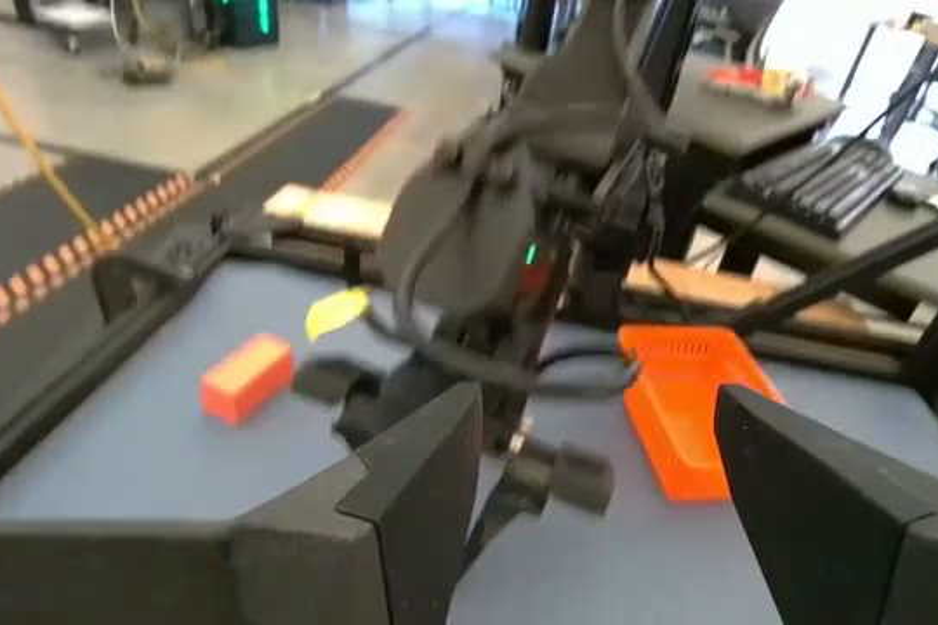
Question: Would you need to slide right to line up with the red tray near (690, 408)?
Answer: Yes.

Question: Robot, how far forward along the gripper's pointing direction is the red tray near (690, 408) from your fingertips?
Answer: Approx. 34.5 centimetres.

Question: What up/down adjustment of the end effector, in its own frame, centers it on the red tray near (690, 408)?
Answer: Down 19.0 centimetres.

